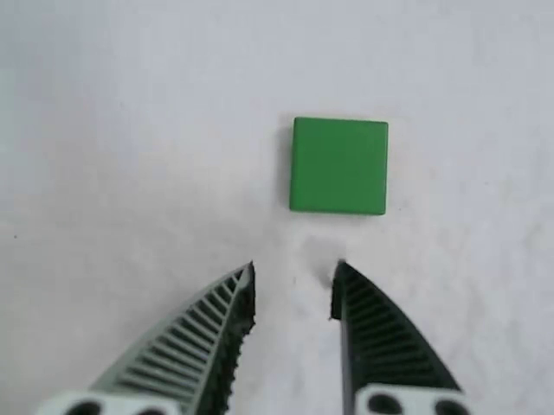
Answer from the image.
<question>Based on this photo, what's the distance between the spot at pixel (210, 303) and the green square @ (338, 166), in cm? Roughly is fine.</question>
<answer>Close to 7cm.</answer>
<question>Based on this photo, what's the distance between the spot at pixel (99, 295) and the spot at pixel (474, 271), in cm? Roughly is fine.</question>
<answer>Close to 14cm.</answer>
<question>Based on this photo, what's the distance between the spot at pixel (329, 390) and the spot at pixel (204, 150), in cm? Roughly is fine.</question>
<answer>Close to 10cm.</answer>
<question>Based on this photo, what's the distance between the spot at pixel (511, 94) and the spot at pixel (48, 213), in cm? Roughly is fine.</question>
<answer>Close to 19cm.</answer>
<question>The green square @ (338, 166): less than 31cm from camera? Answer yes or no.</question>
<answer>yes</answer>
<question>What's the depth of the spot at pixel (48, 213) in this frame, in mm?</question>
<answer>153mm.</answer>
